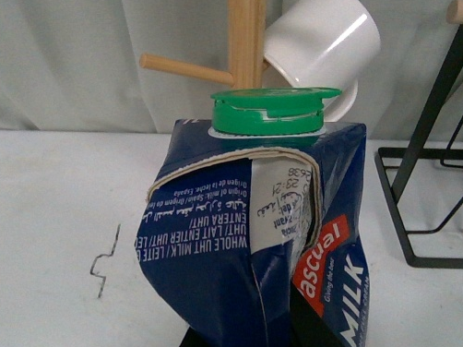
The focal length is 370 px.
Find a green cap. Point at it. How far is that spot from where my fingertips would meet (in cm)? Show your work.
Where the fingertips would meet: pixel (240, 263), depth ≈ 10.2 cm
Green cap: pixel (267, 110), depth ≈ 8.5 cm
Ahead = object depth - fingertip depth = 8.5 - 10.2 = -1.7 cm
Right of the fingertips ≈ 0.5 cm
Down from the fingertips ≈ -3.9 cm
Distance = √(ahead² + right² + down²) = √((-1.7)² + 0.5² + (-3.9)²) = 4.3 cm
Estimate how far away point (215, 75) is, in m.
0.217
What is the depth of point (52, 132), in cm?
44.5
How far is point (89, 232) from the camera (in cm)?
33.5
